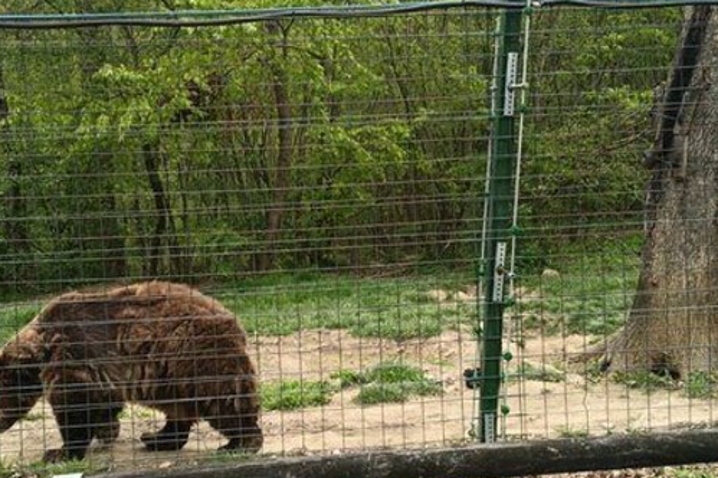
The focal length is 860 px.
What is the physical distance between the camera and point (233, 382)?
507 cm

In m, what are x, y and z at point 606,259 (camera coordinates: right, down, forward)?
(1.95, 0.16, 6.79)

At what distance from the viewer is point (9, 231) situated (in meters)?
5.51

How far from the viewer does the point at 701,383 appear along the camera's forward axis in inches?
235

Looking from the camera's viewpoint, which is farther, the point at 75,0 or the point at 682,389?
the point at 75,0

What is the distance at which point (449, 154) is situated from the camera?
10151 mm

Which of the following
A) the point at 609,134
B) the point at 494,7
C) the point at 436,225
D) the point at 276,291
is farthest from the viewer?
the point at 609,134

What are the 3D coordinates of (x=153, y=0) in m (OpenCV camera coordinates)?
(-3.38, -3.92, 13.96)

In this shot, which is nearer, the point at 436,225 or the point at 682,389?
the point at 682,389

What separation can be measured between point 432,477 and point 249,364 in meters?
2.45

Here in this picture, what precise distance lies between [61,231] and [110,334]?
3.10ft

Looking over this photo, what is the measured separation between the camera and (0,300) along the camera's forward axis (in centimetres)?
652

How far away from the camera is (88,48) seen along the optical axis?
162 inches

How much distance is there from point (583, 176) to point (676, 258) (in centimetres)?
271

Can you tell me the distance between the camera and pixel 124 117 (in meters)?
8.53

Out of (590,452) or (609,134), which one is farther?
(609,134)

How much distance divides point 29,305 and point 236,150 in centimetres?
200

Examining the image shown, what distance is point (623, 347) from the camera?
6506 millimetres

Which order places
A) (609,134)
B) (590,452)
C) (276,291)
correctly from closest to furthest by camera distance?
(590,452)
(276,291)
(609,134)

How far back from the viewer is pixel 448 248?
7.42m

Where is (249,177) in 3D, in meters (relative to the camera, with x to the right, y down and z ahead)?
(-0.84, -0.47, 6.53)

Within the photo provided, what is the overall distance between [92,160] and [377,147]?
323 centimetres

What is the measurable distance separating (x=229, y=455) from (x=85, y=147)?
3.43m
